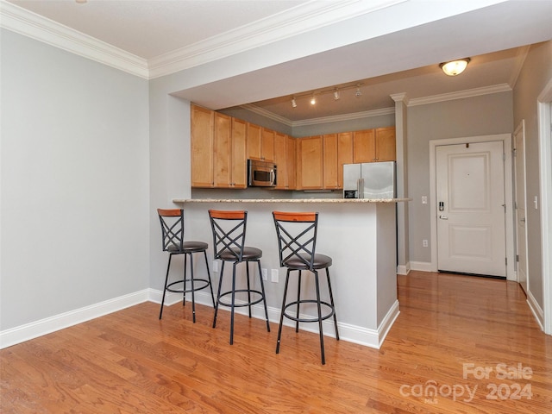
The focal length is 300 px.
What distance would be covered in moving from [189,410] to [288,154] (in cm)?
466

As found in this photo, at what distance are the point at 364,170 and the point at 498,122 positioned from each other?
1.96 m

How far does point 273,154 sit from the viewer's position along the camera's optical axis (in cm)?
534

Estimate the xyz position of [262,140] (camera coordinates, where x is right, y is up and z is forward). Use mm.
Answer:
(-221, 1106, 5043)

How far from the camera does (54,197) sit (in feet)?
8.91

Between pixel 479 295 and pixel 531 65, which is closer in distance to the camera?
pixel 531 65

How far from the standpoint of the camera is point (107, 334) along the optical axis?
8.62ft

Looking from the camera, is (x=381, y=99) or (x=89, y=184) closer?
(x=89, y=184)

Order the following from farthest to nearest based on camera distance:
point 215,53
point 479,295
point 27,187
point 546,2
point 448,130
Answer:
point 448,130 → point 479,295 → point 215,53 → point 27,187 → point 546,2

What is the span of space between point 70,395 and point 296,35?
300cm

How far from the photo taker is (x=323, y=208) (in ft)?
8.63

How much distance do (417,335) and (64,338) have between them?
9.72 feet

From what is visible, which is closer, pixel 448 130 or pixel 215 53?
pixel 215 53

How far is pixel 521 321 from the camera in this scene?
9.29 feet

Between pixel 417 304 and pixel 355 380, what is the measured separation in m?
1.71

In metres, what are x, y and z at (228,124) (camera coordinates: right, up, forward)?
(-0.66, 1.15, 4.25)

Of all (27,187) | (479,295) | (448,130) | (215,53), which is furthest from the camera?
(448,130)

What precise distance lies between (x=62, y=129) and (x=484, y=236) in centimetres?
543

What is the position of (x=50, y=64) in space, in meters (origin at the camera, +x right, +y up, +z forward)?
(-1.99, 1.26, 2.69)

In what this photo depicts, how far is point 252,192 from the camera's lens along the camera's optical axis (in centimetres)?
522

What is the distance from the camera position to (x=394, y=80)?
405 centimetres

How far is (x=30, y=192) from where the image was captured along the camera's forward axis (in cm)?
255

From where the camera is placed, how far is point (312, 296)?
2.70 m
